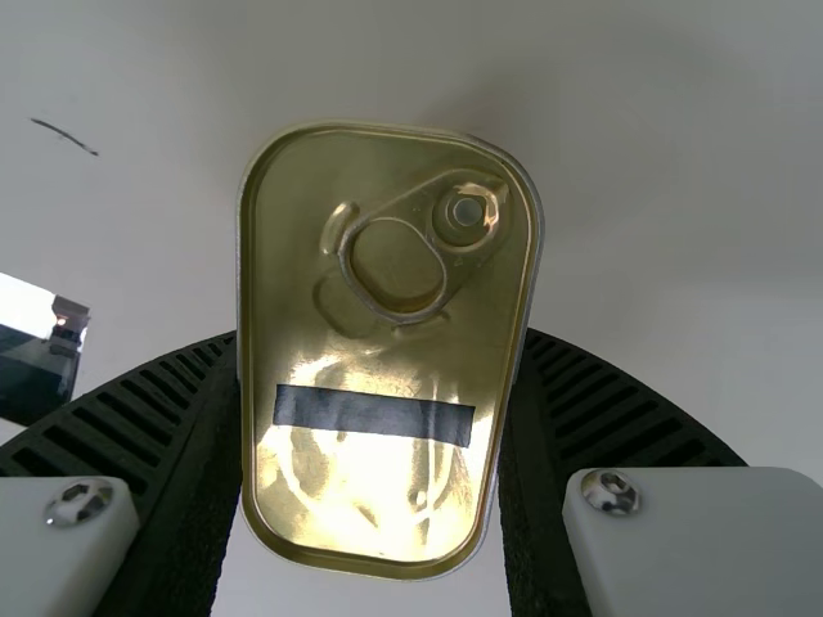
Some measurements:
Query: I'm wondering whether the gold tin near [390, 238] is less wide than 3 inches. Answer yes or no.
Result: yes
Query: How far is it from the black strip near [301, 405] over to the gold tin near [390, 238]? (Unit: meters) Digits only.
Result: 0.036
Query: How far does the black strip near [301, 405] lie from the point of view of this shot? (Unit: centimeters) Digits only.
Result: 9.7
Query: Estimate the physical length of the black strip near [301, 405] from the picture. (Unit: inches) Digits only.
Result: 1.5
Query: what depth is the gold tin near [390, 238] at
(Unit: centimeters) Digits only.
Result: 9.0
